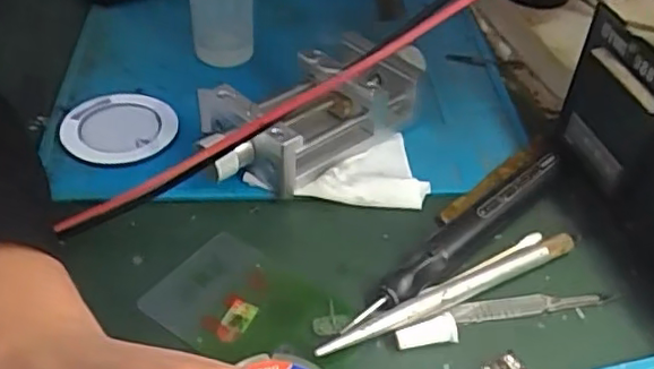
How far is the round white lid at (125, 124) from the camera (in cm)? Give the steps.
Opposite edges: (59, 129), (179, 129)
True size across the line of sight ≈ 6.1 cm
Size in the image = 179 − 59 = 120 px
Focal length ≈ 680 px
Depth = focal length × true size / size in the image = 680 × 6.1 / 120 = 34.6 cm
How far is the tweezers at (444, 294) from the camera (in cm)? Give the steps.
Opposite edges: (316, 356), (571, 237)
True size across the line of sight ≈ 11.5 cm
Size in the image = √((571 − 316)² + (356 − 237)²) = 281 px
Depth = focal length × true size / size in the image = 680 × 11.5 / 281 = 27.8 cm
